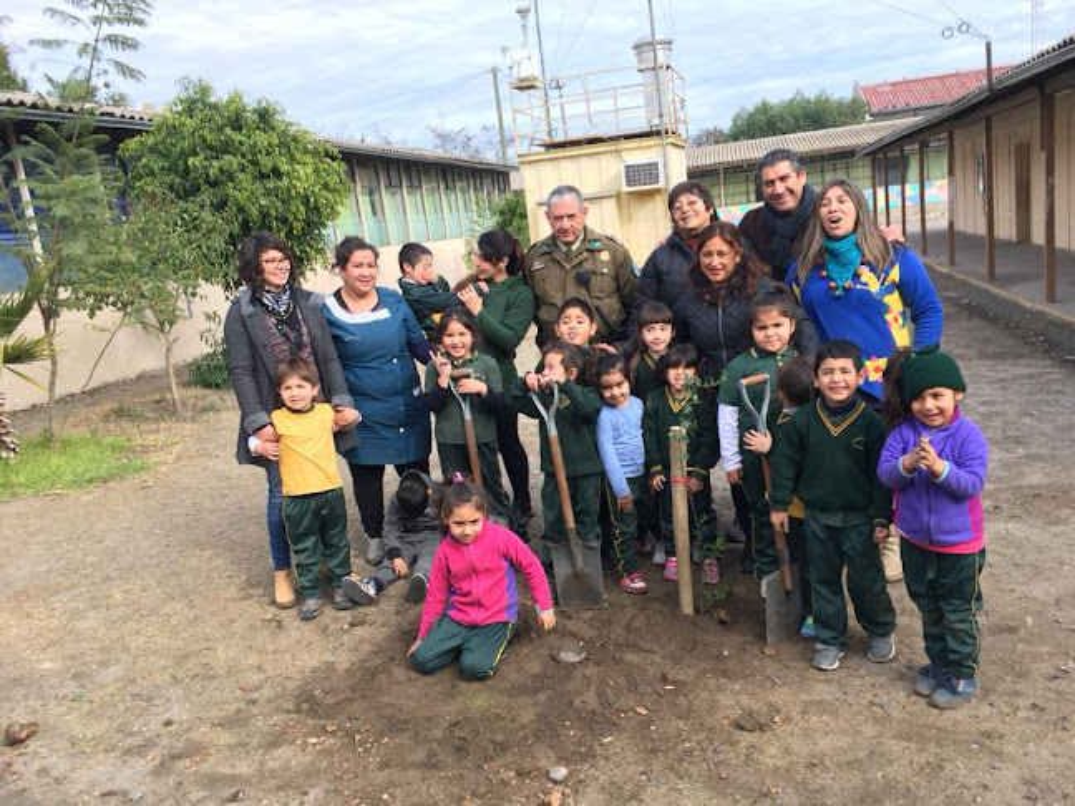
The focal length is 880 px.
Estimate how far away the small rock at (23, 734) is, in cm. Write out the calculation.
Opposite edges: (3, 735), (38, 732)
Actual size ~ 13.4 cm
Size in the image = sqrt((38 - 3)**2 + (735 - 732)**2) = 35 px
Depth = focal length * actual size / size in the image = 880 * 13.4 / 35 = 336.9 cm
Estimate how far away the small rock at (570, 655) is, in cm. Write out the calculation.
Opposite edges: (554, 657), (586, 655)
Actual size ~ 13.2 cm
Size in the image = sqrt((586 - 554)**2 + (657 - 655)**2) = 32 px
Depth = focal length * actual size / size in the image = 880 * 13.2 / 32 = 363.0 cm
